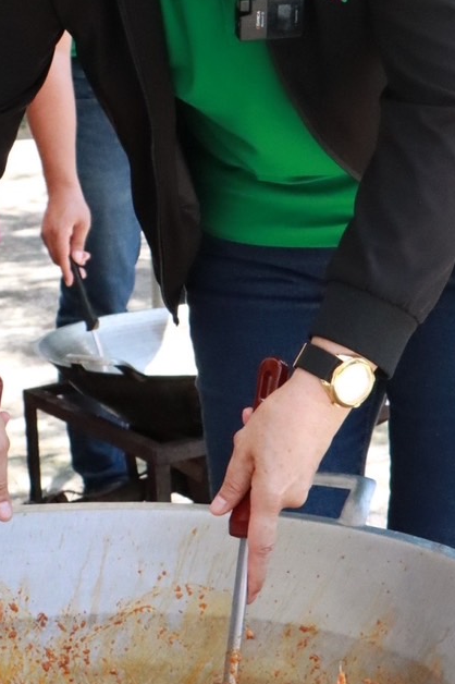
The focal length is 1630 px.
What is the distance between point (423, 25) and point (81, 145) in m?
2.48

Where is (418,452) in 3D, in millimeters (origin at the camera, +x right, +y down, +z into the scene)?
(207, 119, 1770)

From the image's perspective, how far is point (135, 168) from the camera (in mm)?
1707

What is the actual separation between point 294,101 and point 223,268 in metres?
0.30

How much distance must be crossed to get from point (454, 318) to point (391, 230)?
14.4 inches

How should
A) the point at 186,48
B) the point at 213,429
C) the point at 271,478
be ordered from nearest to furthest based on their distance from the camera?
the point at 271,478 < the point at 186,48 < the point at 213,429

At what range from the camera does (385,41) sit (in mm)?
1403

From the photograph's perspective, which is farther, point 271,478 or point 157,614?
point 157,614

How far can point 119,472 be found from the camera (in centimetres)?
395

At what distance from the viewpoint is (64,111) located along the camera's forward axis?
3.34 metres

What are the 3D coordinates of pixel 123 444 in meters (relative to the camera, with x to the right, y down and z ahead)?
(-0.20, 0.20, 3.20)

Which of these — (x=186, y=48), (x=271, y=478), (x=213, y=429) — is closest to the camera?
(x=271, y=478)

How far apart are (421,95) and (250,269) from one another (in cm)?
42

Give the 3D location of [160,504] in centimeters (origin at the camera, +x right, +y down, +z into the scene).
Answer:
(-6, 15, 155)

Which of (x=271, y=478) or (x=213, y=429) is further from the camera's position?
(x=213, y=429)

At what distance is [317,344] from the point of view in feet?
4.33

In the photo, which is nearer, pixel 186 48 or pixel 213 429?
pixel 186 48

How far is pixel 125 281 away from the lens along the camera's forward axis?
3.93 metres

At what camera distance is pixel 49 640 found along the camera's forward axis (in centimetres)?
159

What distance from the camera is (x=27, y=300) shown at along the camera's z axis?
5.92 meters

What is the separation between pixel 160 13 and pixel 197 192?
0.87 ft

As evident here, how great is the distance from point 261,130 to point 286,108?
0.12ft

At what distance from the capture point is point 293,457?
1.28 m
